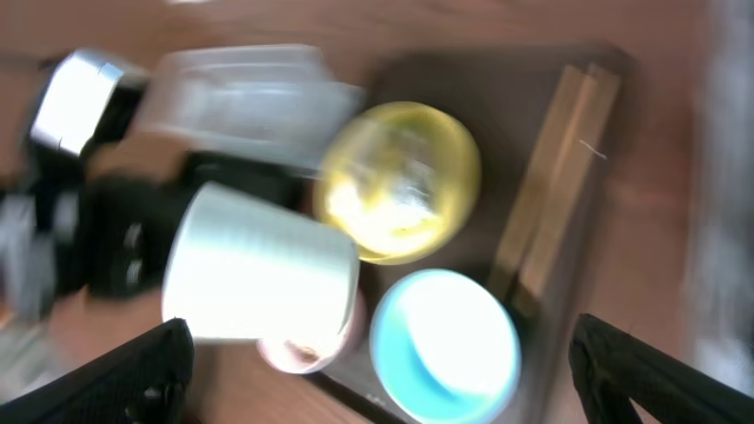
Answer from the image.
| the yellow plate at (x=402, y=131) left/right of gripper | right |
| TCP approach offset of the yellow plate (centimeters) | 35.7 |
